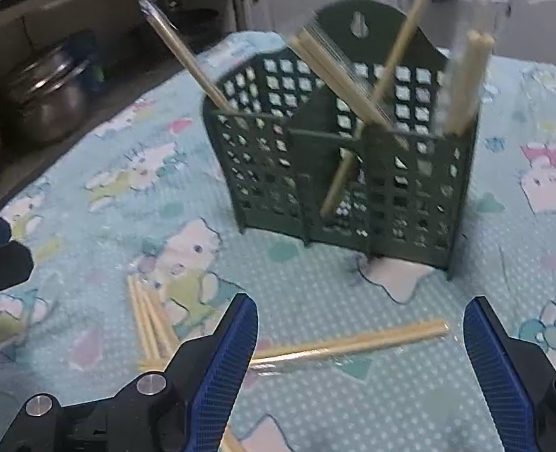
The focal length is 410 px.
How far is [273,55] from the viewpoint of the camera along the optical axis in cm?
29.3

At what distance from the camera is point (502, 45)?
93.9 centimetres

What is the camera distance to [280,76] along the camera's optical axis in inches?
11.88

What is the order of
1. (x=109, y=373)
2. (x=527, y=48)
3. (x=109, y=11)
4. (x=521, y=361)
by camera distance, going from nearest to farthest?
(x=521, y=361) → (x=109, y=373) → (x=527, y=48) → (x=109, y=11)

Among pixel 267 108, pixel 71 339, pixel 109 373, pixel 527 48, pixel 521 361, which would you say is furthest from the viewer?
pixel 527 48

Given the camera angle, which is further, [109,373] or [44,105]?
[44,105]

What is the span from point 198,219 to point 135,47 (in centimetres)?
119.1

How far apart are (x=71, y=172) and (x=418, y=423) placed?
0.458 m

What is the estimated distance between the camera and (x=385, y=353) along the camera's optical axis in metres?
0.225

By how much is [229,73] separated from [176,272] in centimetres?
15.1

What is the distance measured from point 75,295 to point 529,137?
0.451m

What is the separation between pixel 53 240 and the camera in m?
0.362

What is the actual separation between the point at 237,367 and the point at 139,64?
1.312 metres

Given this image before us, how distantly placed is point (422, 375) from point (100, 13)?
1.453 m

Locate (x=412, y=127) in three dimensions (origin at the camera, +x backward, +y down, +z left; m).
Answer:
(-0.274, -0.071, -0.094)

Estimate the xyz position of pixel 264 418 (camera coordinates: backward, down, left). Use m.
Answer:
(-0.209, 0.106, 0.011)

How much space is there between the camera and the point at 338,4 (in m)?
0.244

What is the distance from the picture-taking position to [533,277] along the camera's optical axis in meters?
0.235

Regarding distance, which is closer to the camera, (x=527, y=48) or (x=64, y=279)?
(x=64, y=279)

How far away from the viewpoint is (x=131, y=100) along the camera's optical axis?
992 mm

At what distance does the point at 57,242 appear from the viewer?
14.15 inches

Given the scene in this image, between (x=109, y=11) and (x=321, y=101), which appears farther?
(x=109, y=11)

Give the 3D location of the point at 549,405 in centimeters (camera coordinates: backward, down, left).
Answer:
(-6.1, 3.6, -5.1)
